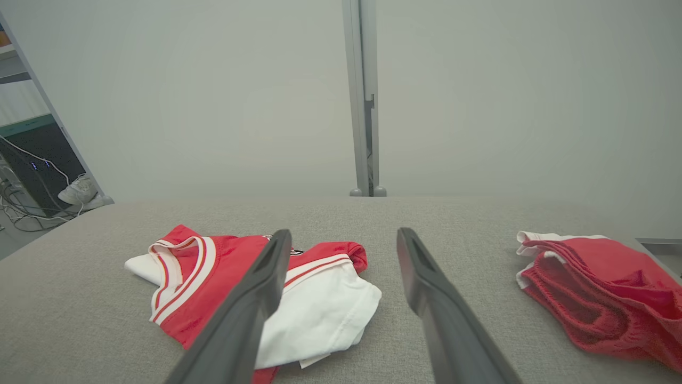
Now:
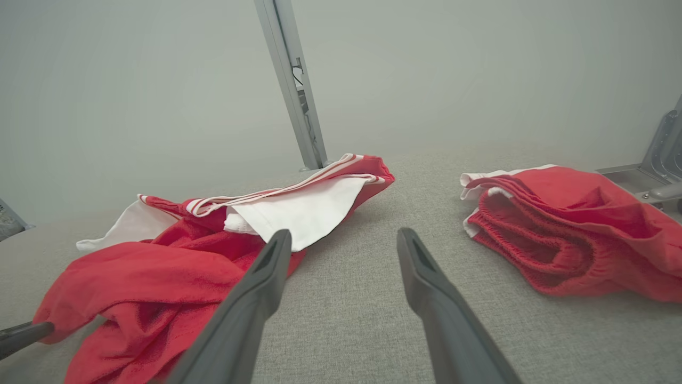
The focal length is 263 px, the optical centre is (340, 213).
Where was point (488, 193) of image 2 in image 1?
[544, 255]
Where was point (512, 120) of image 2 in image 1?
[566, 177]
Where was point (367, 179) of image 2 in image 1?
moved
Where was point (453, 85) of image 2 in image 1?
[512, 136]
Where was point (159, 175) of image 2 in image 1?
[228, 174]
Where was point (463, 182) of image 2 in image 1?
[519, 239]
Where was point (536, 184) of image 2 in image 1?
[586, 254]
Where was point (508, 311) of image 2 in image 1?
[548, 357]
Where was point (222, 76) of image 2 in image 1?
[302, 99]
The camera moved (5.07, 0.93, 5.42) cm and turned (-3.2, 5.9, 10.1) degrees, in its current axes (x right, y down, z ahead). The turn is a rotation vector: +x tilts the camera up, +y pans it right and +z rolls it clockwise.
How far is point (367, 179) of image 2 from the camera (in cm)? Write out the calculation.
Match in image 1: it moved, so can't triangulate
Estimated depth ~ 24.2 cm
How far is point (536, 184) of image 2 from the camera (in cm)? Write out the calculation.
Match in image 1: (586, 254)
Lens distortion: too large to triangulate
Estimated depth ~ 20.3 cm
